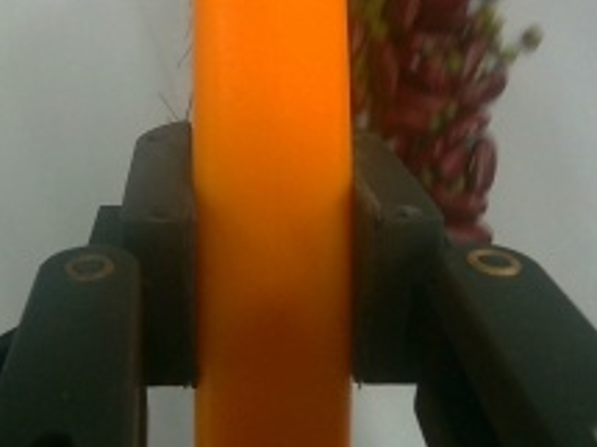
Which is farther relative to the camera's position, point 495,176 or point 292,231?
point 495,176

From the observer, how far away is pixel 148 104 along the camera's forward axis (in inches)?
6.51

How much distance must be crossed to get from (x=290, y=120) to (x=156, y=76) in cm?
10.7

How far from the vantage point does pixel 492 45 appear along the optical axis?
6.60 inches

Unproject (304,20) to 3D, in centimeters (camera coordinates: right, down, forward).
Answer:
(0.1, -2.4, 7.1)

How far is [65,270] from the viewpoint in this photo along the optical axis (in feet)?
0.22

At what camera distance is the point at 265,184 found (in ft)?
0.23

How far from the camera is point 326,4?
0.07m

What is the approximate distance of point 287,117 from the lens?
70 mm

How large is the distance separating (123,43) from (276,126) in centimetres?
11.4

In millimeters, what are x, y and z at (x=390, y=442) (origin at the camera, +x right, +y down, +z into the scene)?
(23, 57, 166)

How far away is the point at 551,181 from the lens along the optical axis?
0.17 meters

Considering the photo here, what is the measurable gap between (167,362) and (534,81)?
136 millimetres

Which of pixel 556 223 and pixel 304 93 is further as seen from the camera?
pixel 556 223

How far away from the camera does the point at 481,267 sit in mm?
73

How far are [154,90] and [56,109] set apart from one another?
29 mm

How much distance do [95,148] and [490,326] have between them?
0.13 metres

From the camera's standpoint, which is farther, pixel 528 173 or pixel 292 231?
pixel 528 173

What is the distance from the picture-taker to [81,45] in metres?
0.17

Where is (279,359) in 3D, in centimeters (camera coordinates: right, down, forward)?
(-0.3, 1.6, 7.4)

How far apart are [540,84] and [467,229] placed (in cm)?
4.3
